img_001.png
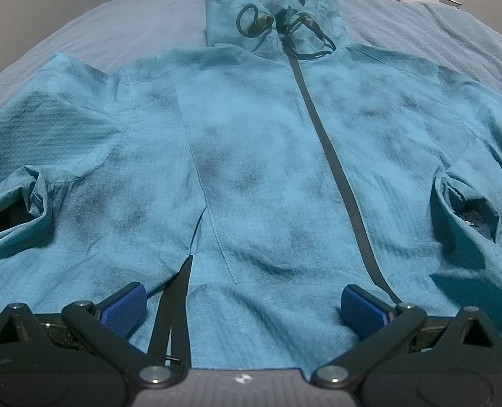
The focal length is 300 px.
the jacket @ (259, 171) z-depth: 31.1cm
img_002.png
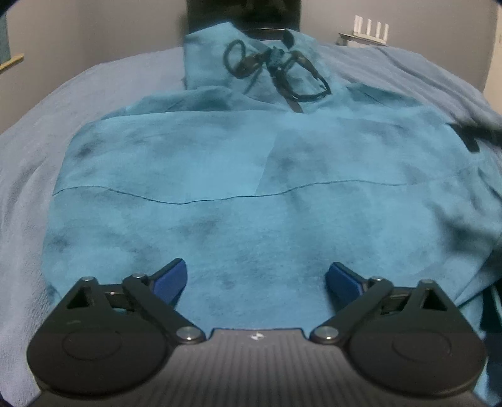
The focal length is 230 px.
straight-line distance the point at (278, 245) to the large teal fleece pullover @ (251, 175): 7.1cm
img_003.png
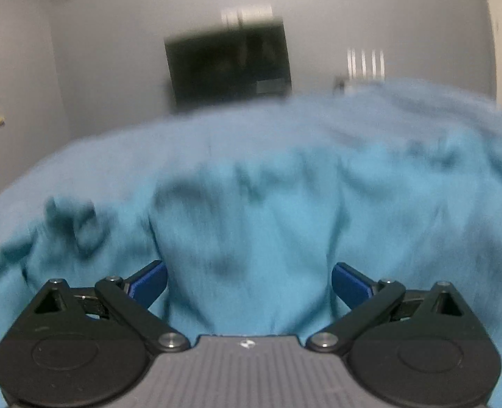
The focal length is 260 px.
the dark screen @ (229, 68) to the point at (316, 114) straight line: 101.6cm
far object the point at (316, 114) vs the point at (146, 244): The point at (316, 114)
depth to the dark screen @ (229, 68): 142.2cm
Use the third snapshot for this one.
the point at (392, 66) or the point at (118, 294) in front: The point at (118, 294)
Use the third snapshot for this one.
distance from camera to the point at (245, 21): 141.0cm
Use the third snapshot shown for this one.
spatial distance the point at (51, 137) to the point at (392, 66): 268.4cm
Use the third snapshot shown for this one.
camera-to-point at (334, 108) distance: 70.4cm
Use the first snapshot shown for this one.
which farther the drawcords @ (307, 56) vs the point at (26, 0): The point at (26, 0)
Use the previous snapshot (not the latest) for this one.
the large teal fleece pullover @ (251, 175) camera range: 20.2cm
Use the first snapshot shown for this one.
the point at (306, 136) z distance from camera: 34.4cm
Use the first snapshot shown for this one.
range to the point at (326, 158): 32.2cm
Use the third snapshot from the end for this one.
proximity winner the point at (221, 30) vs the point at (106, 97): The point at (106, 97)
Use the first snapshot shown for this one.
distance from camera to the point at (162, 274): 21.6cm
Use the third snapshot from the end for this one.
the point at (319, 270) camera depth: 23.2cm
